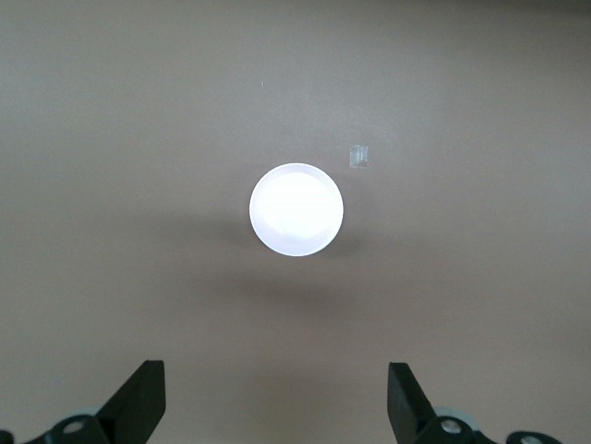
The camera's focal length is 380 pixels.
(1) Tell me the distance between the spot at 221,163 and the spot at 454,281.
(A) 3558 millimeters
(B) 371 millimeters
(C) 788 millimeters
(D) 1674 millimeters
Solution: B
(2) If I'm looking through this camera, how far away is the spot at 454,281?
(A) 129 millimeters
(B) 1108 millimeters
(C) 541 millimeters
(D) 264 millimeters
Solution: C
(3) camera to the spot at 167,274 distance pls
(A) 1132 millimeters
(B) 128 millimeters
(C) 547 millimeters
(D) 265 millimeters
Solution: C
